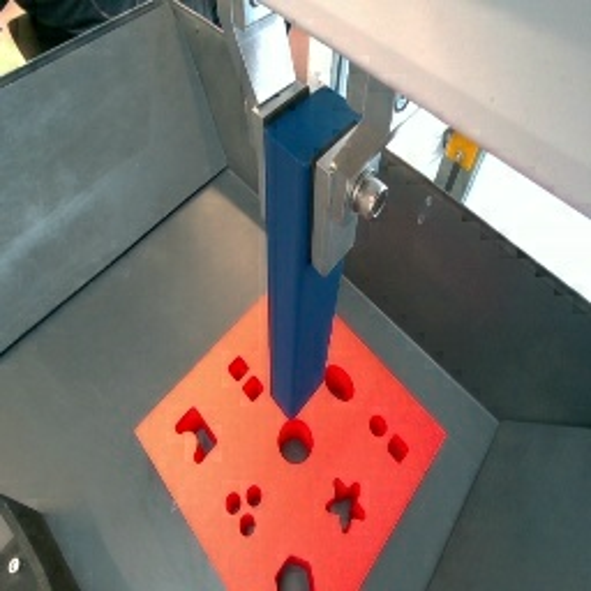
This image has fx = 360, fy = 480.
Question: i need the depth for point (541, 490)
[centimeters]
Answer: 35.2

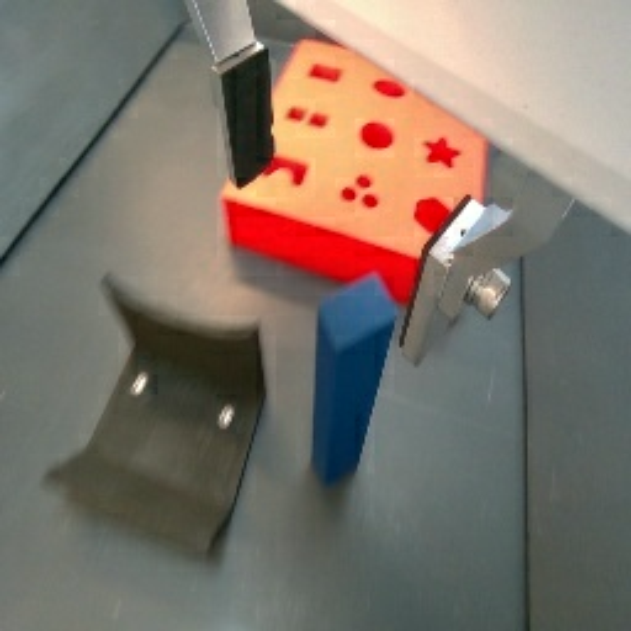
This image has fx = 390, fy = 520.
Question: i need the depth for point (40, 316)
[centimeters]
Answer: 35.1

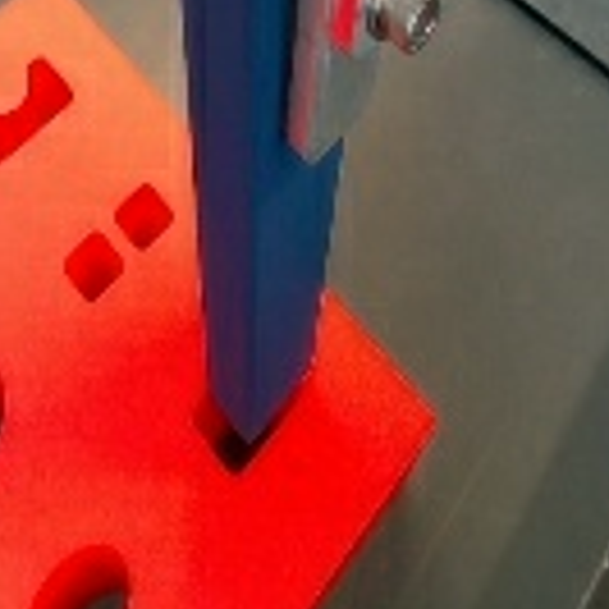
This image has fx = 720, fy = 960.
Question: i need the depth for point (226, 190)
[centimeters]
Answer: 15.1

